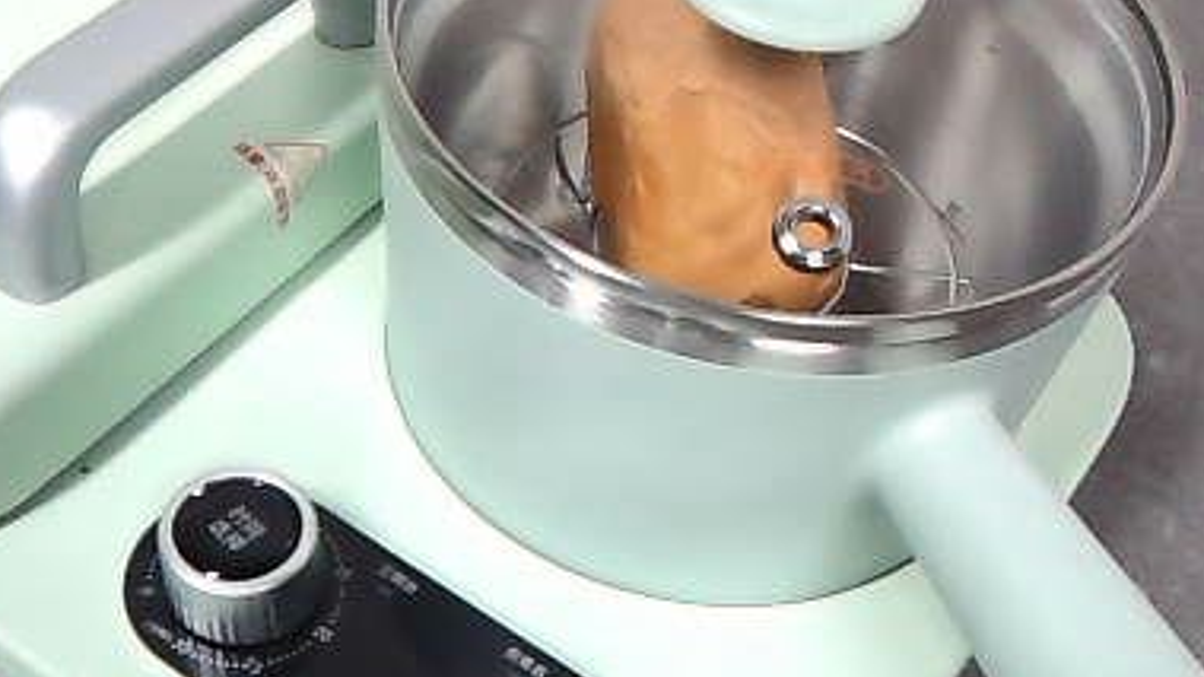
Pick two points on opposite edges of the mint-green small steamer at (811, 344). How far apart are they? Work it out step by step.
True size: about 14.6 cm
Edge pixels: (399, 395), (1089, 310)
Apparent size = sqrt((1089 - 399)^2 + (395 - 310)^2) = 695 px
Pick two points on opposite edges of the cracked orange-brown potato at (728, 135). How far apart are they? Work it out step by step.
True size: about 5.4 cm
Edge pixels: (589, 135), (837, 135)
Apparent size = 837 - 589 = 248 px
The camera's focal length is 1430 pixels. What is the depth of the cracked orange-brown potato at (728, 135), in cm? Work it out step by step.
Distance = focal length * true size / apparent size = 1430 * 5.4 / 248 = 31.1 cm
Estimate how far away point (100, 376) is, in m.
0.317
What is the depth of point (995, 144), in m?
0.317
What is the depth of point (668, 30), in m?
0.296
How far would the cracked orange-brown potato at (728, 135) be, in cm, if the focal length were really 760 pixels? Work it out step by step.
Distance = focal length * true size / apparent size = 760 * 5.4 / 248 = 16.5 cm
